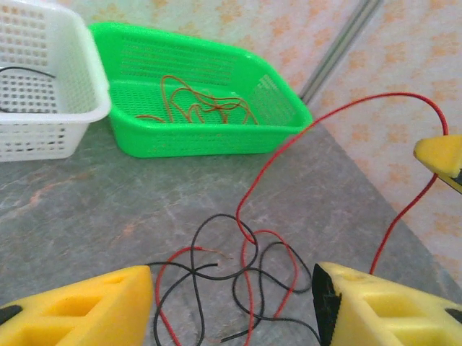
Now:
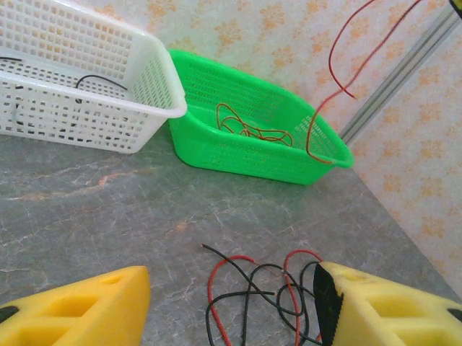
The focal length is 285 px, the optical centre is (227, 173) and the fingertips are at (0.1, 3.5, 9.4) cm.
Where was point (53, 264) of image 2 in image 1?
out of view
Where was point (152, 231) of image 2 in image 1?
[96, 242]
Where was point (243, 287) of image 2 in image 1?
[197, 283]
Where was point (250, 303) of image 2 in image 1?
[205, 297]
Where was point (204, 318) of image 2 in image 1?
[153, 323]
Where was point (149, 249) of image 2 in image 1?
[93, 264]
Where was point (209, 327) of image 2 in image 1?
[156, 332]
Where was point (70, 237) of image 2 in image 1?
[2, 271]
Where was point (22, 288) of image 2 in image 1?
out of view
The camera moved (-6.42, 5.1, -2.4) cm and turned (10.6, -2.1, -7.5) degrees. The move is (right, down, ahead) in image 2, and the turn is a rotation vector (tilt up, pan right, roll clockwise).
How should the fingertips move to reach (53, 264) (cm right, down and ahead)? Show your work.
Same point in image 1: out of view, so can't triangulate
Depth by eye ≈ 26.1 cm
Right of the camera ≈ -16.2 cm
Down from the camera ≈ 8.4 cm
Offset = (right, down, depth) - fingertips = (-16.2, 8.4, 26.1) - (0.1, 3.5, 9.4) = (-16.3, 4.9, 16.7) cm
If I closed now, would that point be between the fingertips? no
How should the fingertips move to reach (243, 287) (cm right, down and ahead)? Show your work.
Same point in image 1: (197, 283)
Lens distortion: small
With the camera's turn undone = (197, 283) rotated by (-10.6, 2.1, 7.5) degrees = (186, 343)
Disparity in x = 186 - 243 = -57 px
Pixels from centre = 186 - 227 = -41 px
Depth = (focal length × move right - pixels from centre × move ahead) / disparity = (285 × (-6.42) - (-41) × (-2.4)) / (-57) = (-1829.7 - 98.4) / (-57) = -1928.1 / (-57) = 33.8 cm
Right of the camera = (x - centre x) × depth / focal length = (243 - 227) × 33.8 / 285 = 1.9 cm
Down from the camera = (y - centre y) × depth / focal length = (287 - 173) × 33.8 / 285 = 13.5 cm
Offset = (right, down, depth) - fingertips = (1.9, 13.5, 33.8) - (0.1, 3.5, 9.4) = (1.8, 10.0, 24.4) cm
If I closed now, would that point be between the fingertips? no
